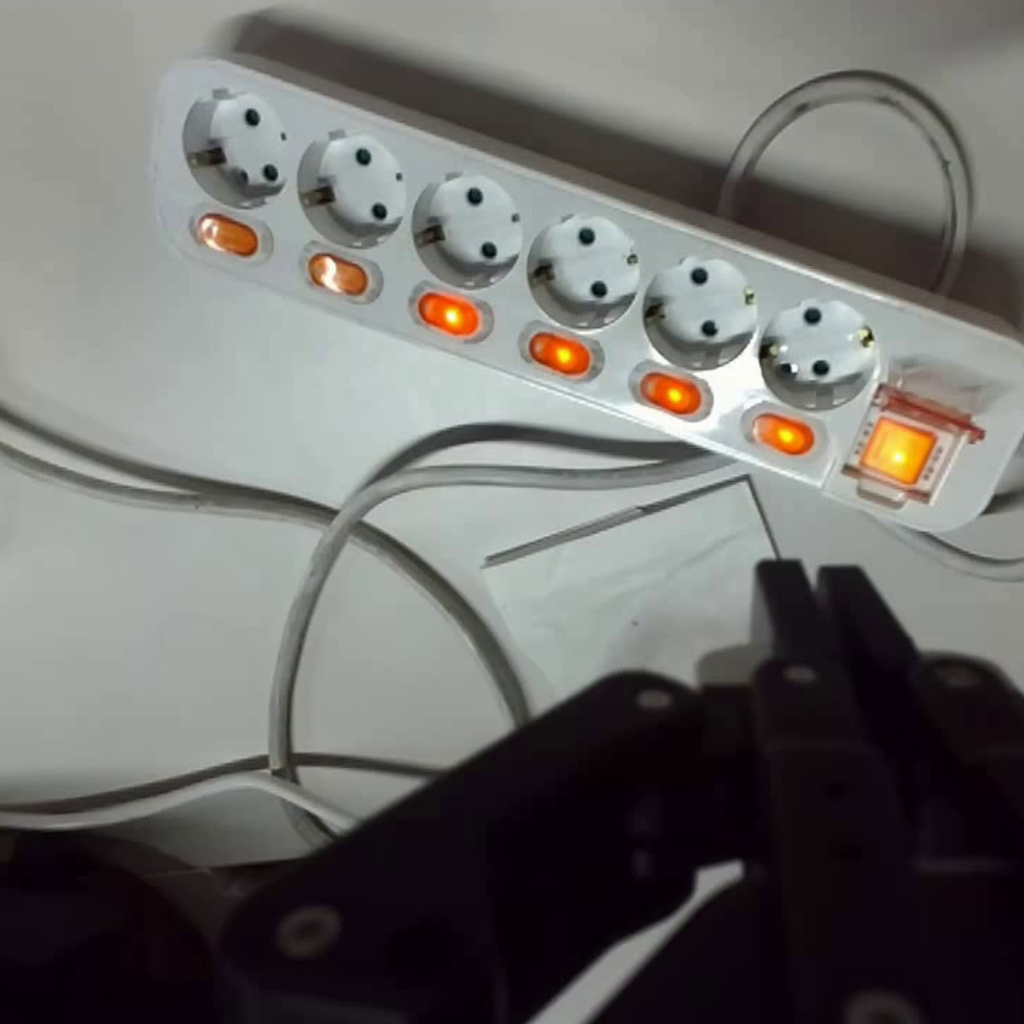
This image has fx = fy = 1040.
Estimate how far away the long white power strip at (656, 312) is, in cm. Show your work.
Actual size ≈ 31.4 cm
Edge pixels: (153, 125), (1015, 446)
Size in the image = √((1015 - 153)² + (446 - 125)²) = 920 px
Depth = focal length × actual size / size in the image = 1040 × 31.4 / 920 = 35.5 cm
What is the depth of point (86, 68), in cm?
39.2
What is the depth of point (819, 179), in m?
0.379
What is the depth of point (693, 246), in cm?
34.5
